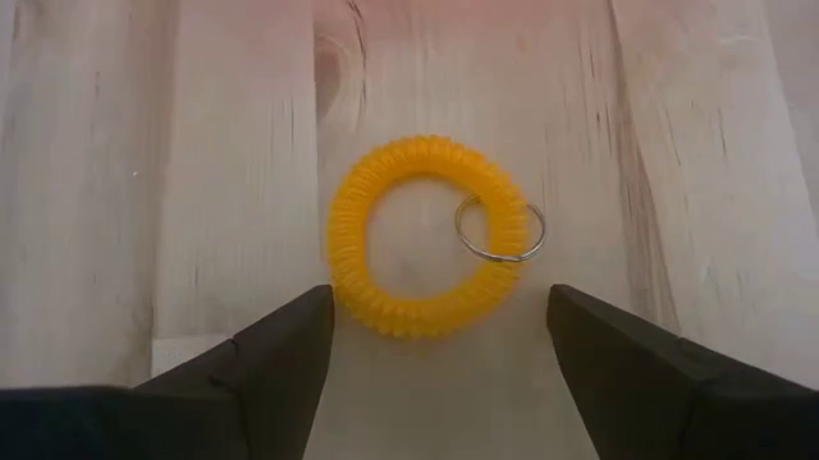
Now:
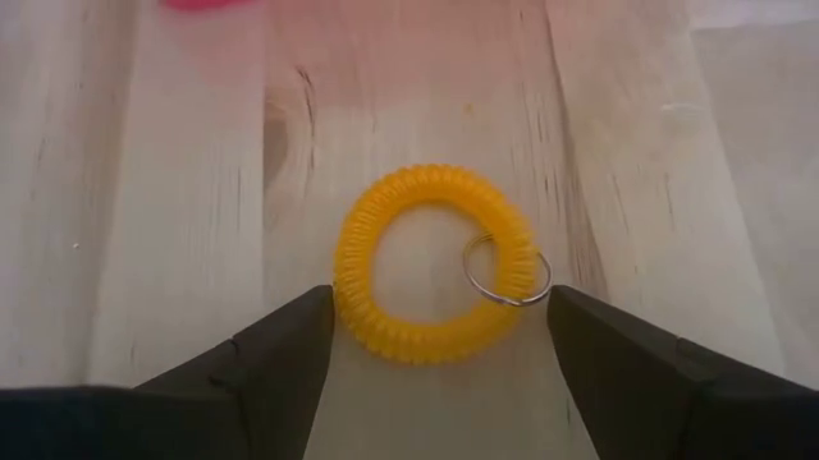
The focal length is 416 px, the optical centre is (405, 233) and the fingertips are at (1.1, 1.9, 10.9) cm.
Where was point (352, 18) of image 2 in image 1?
out of view
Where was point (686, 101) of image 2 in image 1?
[743, 34]
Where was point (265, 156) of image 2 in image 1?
[317, 91]
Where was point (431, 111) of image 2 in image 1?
[483, 47]
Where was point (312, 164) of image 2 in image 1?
[365, 97]
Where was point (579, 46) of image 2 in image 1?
out of view
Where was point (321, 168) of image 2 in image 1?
[374, 101]
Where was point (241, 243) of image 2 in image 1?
[296, 178]
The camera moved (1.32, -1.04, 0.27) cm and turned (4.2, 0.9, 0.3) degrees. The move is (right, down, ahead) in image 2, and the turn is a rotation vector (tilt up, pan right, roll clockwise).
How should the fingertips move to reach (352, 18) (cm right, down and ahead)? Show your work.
Match in image 1: out of view, so can't triangulate
Estimated depth ≈ 13.5 cm
Right of the camera = (x - centre x) × depth / focal length = (352 - 405) × 13.5 / 416 = -1.7 cm
Down from the camera = (y - centre y) × depth / focal length = (18 - 233) × 13.5 / 416 = -7.0 cm
From the fingertips = (right, down, depth) - fingertips = (-1.7, -7.0, 13.5) - (1.1, 1.9, 10.9) = (-2.8, -8.9, 2.6) cm
Between the fingers? no
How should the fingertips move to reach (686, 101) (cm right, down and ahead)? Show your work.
Match in image 1: (743, 34)
Lens distortion: small
Corrected for the turn = (743, 34) rotated by (-4.2, -0.9, -0.3) degrees = (721, 71)
Shift in x = 721 - 686 = 35 px
Pixels from centre = 721 - 405 = 316 px
Depth = (focal length × move right - pixels from centre × move ahead) / shift = (416 × 1.32 - 316 × 0.27) / 35 = (549.12 - 85.32) / 35 = 463.8 / 35 = 13.3 cm
Right of the camera = (x - centre x) × depth / focal length = (686 - 405) × 13.3 / 416 = 9.0 cm
Down from the camera = (y - centre y) × depth / focal length = (101 - 233) × 13.3 / 416 = -4.2 cm
From the fingertips = (right, down, depth) - fingertips = (9.0, -4.2, 13.3) - (1.1, 1.9, 10.9) = (7.9, -6.1, 2.4) cm
Between the fingers? no
